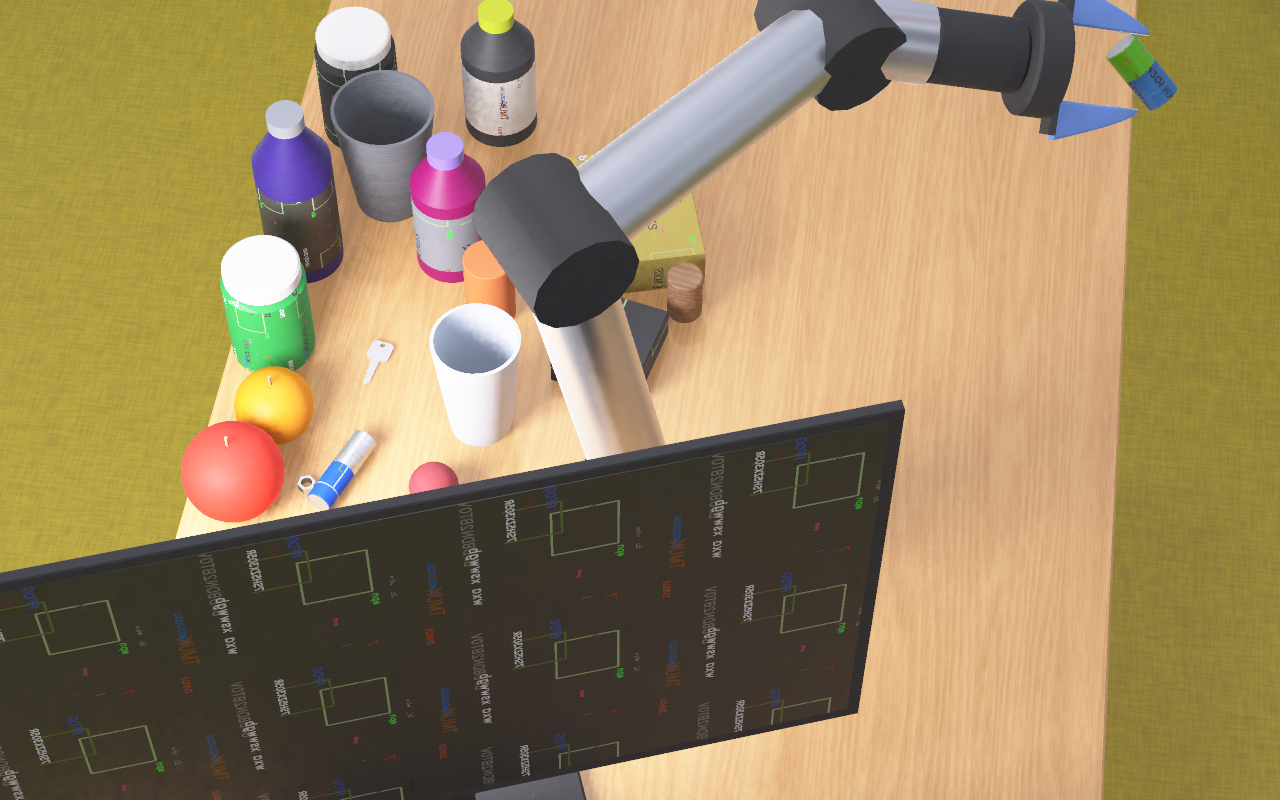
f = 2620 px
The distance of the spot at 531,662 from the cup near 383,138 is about 0.70 meters.
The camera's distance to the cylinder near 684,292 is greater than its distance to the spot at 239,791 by 0.41 meters.
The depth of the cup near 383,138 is 2.26 meters.
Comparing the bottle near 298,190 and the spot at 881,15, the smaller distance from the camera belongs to the spot at 881,15.
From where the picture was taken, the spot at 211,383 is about 3.10 meters away.
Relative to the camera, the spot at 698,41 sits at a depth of 2.38 meters.
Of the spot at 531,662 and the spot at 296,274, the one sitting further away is the spot at 296,274.
